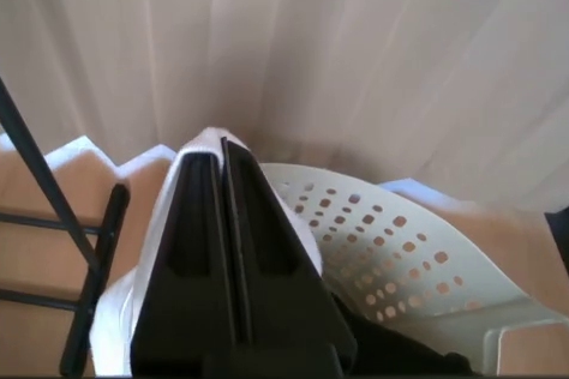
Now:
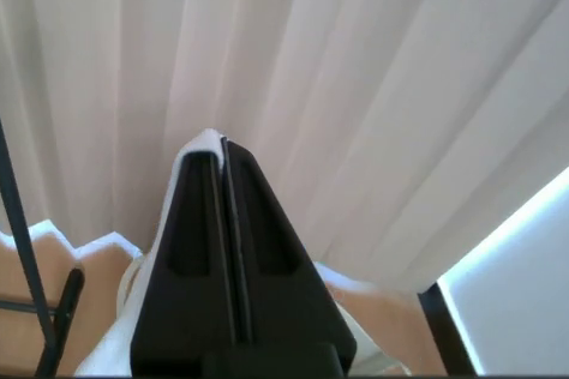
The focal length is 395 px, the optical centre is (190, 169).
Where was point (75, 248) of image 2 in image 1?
[116, 165]
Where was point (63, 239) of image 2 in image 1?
[102, 156]
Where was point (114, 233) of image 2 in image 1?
[161, 145]
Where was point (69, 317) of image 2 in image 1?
[113, 236]
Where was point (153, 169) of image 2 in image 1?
[200, 59]
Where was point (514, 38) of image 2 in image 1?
out of view
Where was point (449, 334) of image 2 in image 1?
out of view
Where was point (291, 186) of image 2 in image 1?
[386, 73]
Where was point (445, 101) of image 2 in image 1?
out of view
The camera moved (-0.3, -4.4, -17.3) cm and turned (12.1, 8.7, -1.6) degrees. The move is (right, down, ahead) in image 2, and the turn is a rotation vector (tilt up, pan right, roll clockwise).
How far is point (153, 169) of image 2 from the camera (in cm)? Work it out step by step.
Match in image 1: (200, 59)
Lens distortion: small
Without the rotation = (200, 59) rotated by (-12.1, -8.7, 1.6) degrees = (142, 144)
Disparity in y = 144 − 169 = -25 px
Pixels from centre = 144 − 169 = -25 px
Depth = (focal length × move down − pixels from centre × move ahead) / disparity = (395 × (-4.4) − (-25) × (-17.3)) / (-25) = (-1738 − 432.5) / (-25) = -2170.5 / (-25) = 86.8 cm
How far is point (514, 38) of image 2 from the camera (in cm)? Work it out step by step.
Match in image 1: out of view, so can't triangulate
Depth ≈ 60.4 cm
